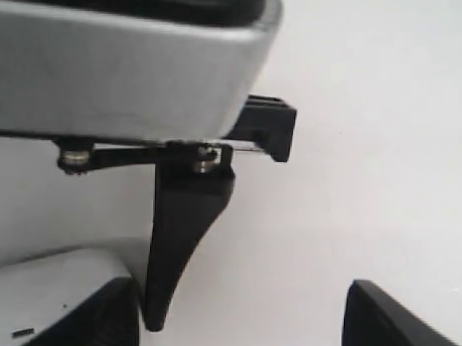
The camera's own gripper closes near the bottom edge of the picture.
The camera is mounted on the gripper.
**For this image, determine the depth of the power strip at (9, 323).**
About 17.2 centimetres.

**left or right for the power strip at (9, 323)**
left

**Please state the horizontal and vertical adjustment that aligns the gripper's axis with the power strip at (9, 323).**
Left by 8.0 centimetres; down by 2.7 centimetres.

